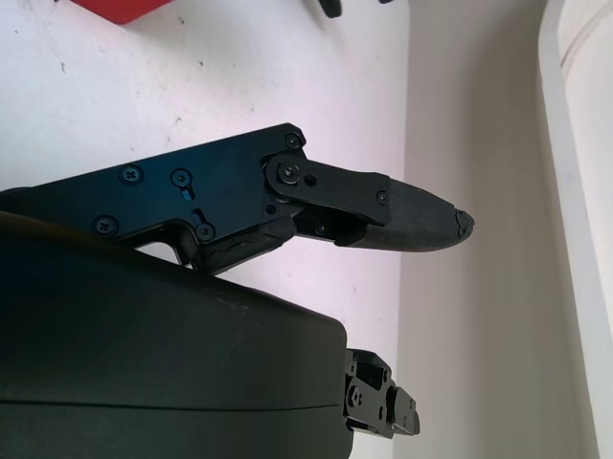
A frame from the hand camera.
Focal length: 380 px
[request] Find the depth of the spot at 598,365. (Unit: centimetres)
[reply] About 49.9 centimetres.
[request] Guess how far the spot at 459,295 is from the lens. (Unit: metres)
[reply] About 0.779 metres.
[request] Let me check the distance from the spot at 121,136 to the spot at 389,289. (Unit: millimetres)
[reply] About 452 millimetres.
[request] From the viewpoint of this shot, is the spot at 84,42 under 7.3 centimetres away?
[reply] No.
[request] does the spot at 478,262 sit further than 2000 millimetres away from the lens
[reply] No.
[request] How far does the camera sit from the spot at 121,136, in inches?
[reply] About 7.6 inches.
